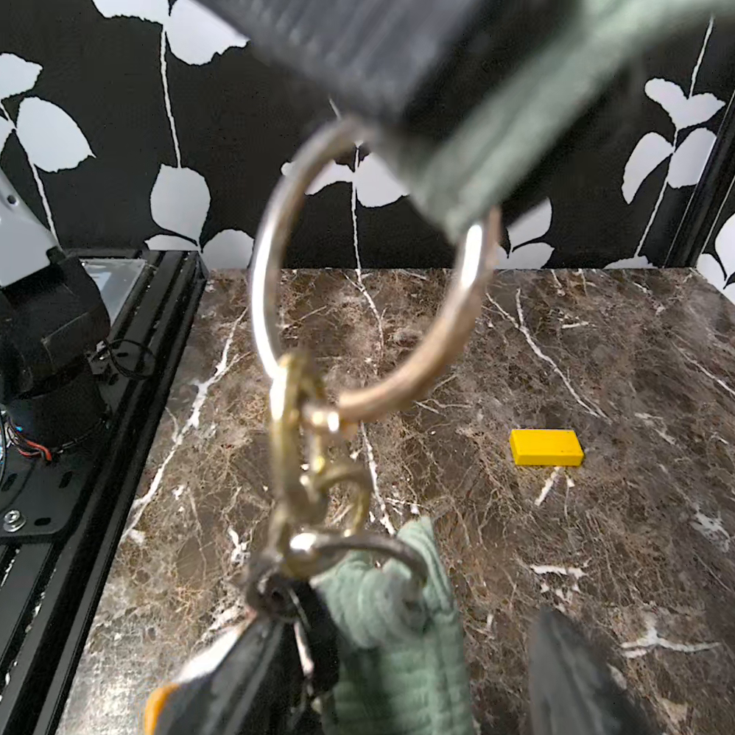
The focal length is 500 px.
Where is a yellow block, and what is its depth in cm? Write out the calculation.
Pixel: (540, 446)
Edge pixels: (510, 447), (581, 447)
Size in the image = 581 − 510 = 71 px
Physical size ≈ 6.4 cm
Distance from the camera = focal length × physical size ÷ size in the image = 500 × 6.4 ÷ 71 = 45.1 cm
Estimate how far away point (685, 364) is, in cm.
56.3
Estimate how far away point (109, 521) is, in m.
0.38
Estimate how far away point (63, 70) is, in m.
0.54
